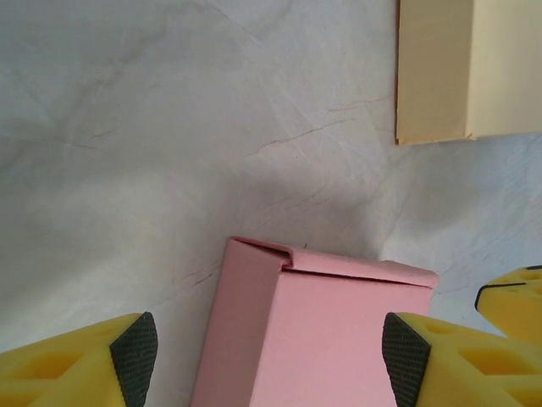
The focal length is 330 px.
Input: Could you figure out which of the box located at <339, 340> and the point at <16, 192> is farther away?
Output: box located at <339, 340>
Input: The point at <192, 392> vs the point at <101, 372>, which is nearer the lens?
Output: point at <101, 372>
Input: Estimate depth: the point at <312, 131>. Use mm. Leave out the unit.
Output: 163
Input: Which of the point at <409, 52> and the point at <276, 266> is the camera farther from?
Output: point at <409, 52>
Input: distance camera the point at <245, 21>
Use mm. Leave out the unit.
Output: 133
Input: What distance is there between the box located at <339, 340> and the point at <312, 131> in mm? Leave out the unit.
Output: 95
